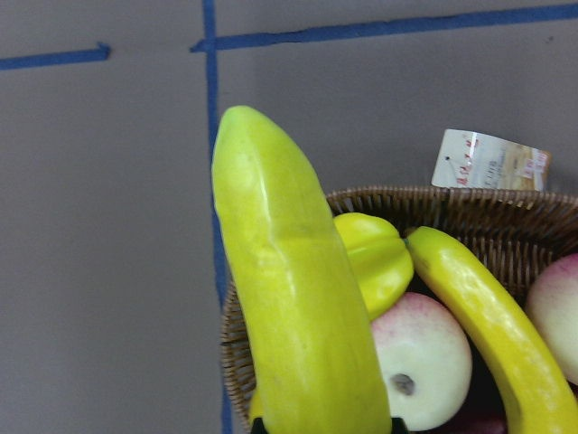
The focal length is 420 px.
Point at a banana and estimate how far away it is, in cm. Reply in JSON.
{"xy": [318, 375], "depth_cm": 11.8}
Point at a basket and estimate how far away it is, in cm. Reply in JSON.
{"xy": [517, 231], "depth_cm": 28.2}
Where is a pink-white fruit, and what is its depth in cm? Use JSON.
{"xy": [424, 352], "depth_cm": 24.2}
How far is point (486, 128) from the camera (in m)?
0.30
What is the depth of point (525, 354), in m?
0.23
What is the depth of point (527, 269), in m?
0.29
